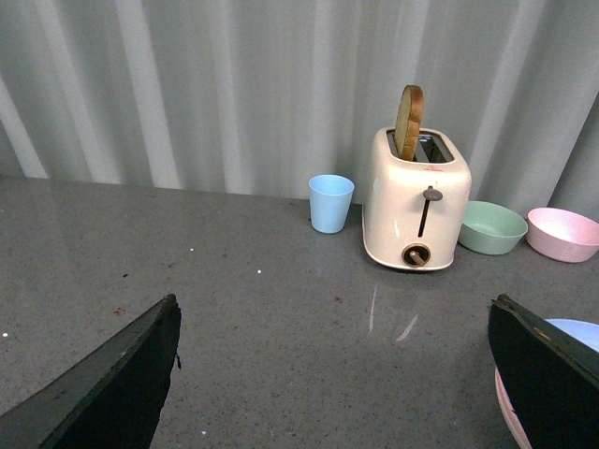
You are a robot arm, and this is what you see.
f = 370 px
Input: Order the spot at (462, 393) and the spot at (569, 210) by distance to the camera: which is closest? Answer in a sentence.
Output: Of the spot at (462, 393) and the spot at (569, 210), the lower depth value goes to the spot at (462, 393).
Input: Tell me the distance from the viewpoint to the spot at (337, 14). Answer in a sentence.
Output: From the lens, the spot at (337, 14) is about 0.593 m away.
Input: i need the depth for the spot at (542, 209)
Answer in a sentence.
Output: The spot at (542, 209) has a depth from the camera of 0.698 m.
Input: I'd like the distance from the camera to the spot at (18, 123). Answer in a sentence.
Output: From the lens, the spot at (18, 123) is about 0.745 m away.
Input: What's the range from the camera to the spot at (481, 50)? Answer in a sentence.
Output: In camera coordinates, the spot at (481, 50) has a depth of 0.611 m.
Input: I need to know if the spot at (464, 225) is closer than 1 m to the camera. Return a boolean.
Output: true
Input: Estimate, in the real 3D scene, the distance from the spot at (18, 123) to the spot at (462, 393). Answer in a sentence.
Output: The vector from the spot at (18, 123) to the spot at (462, 393) has a length of 0.907 m.
